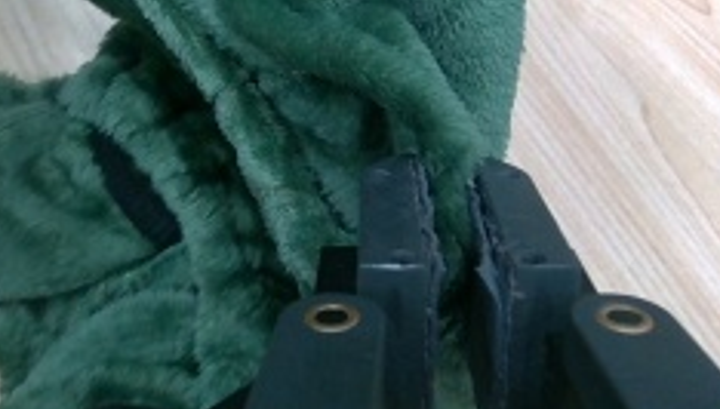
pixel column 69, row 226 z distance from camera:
16.6 cm
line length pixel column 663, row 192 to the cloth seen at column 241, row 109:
14.9 cm
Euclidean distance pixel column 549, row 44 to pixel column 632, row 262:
8.0 cm
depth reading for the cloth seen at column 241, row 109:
12.0 cm
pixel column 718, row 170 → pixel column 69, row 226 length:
19.5 cm
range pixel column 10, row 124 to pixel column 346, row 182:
10.4 cm
